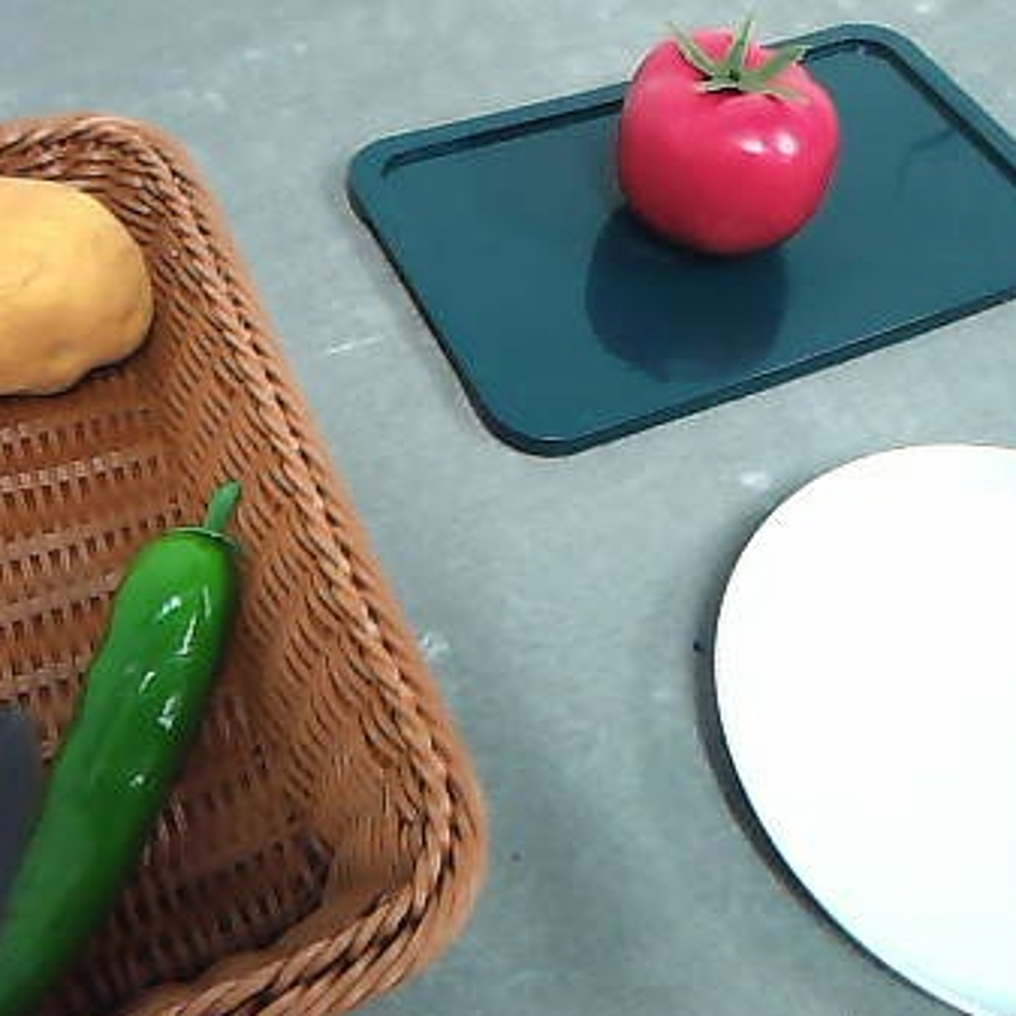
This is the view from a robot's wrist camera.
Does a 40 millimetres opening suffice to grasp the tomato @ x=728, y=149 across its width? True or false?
False.

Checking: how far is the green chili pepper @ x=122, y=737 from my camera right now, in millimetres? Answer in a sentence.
The estimated depth of the green chili pepper @ x=122, y=737 from the camera is 338 millimetres.

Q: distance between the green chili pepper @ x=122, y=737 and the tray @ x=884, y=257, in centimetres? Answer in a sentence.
The green chili pepper @ x=122, y=737 and the tray @ x=884, y=257 sit about 33.9 centimetres from each other.

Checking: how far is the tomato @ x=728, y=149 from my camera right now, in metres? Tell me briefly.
The camera is separated from the tomato @ x=728, y=149 by 0.479 metres.

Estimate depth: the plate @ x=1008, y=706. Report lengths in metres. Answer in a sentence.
The distance from the camera to the plate @ x=1008, y=706 is 0.410 metres.

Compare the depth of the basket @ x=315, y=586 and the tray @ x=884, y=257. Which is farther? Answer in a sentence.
Between the basket @ x=315, y=586 and the tray @ x=884, y=257, the more distant from the lens is the tray.

